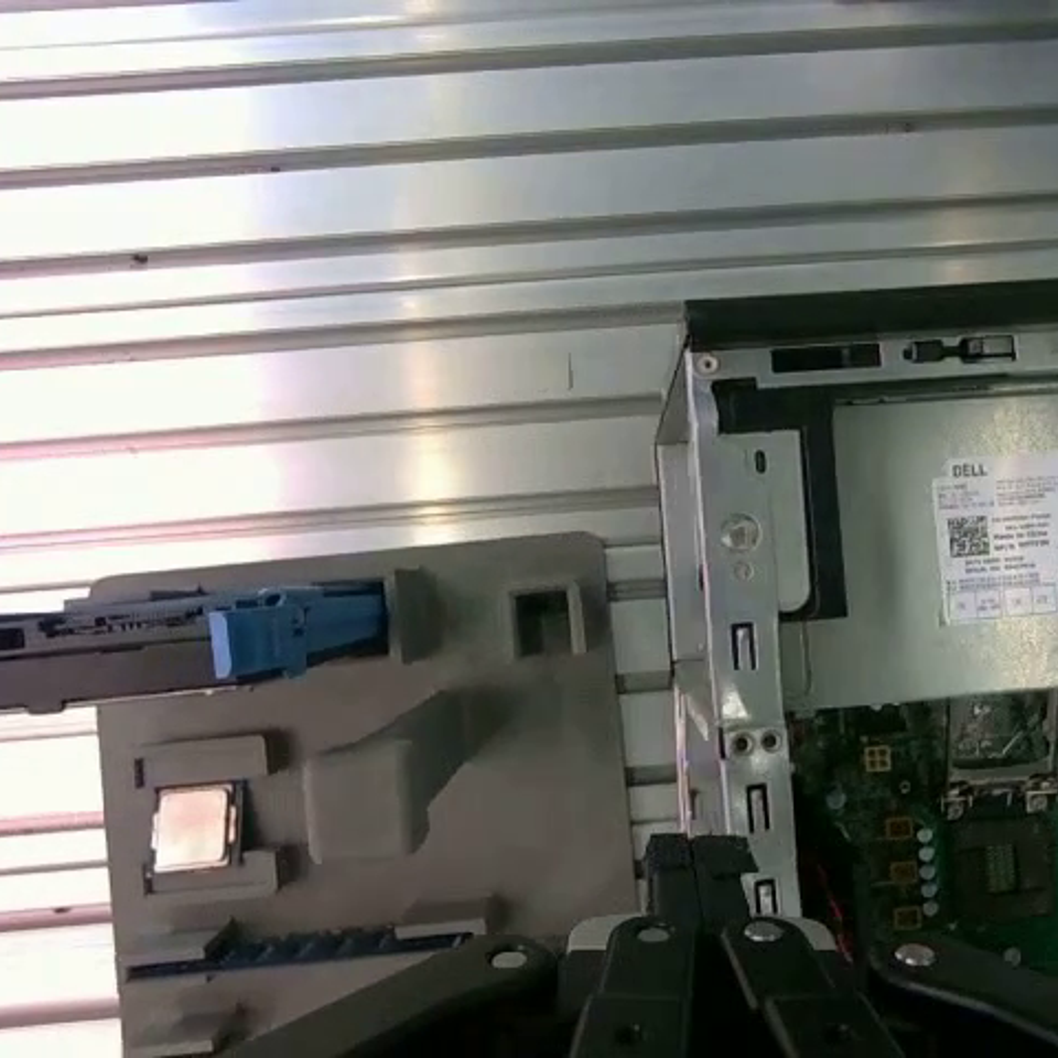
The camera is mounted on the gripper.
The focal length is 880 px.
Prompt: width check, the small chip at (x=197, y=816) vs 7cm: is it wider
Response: no

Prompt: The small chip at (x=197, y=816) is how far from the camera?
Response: 35.4cm

